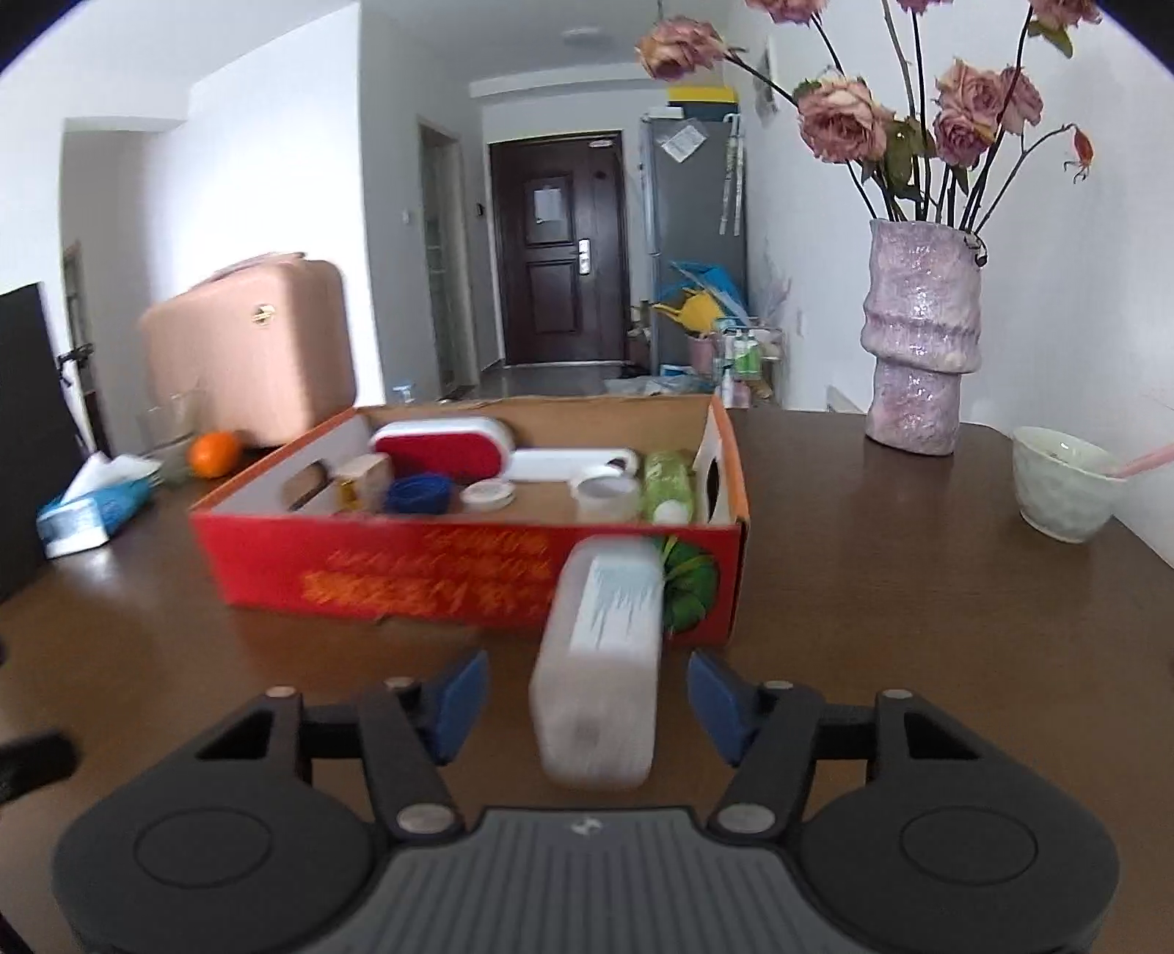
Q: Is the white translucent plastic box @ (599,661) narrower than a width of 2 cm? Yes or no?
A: No.
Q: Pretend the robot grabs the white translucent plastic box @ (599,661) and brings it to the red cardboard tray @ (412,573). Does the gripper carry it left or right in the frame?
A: left
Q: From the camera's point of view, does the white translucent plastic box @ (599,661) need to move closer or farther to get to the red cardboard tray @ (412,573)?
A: farther
